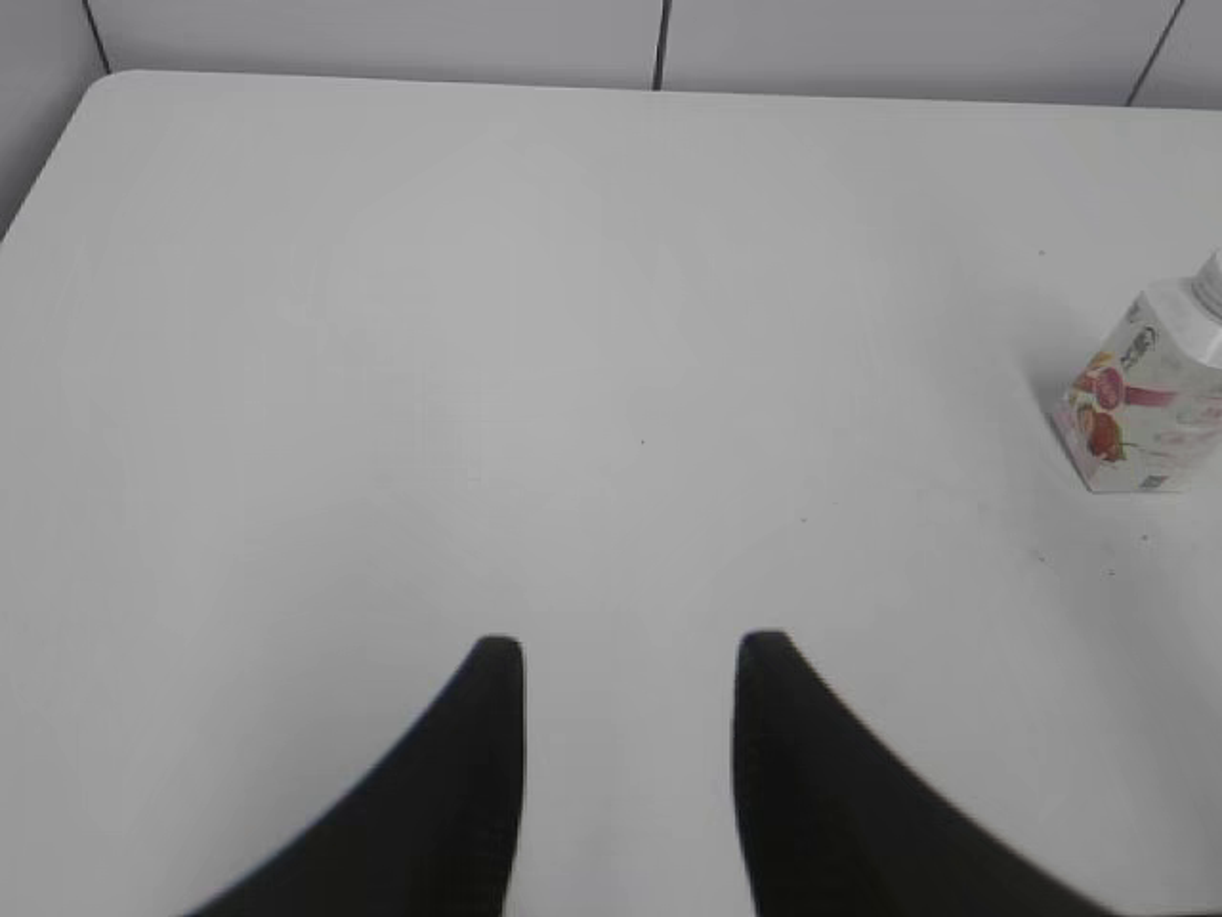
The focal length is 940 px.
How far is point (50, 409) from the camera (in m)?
0.45
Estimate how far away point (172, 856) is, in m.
0.32
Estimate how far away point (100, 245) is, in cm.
53.0
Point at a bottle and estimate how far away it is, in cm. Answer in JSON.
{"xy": [1138, 419], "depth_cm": 43.0}
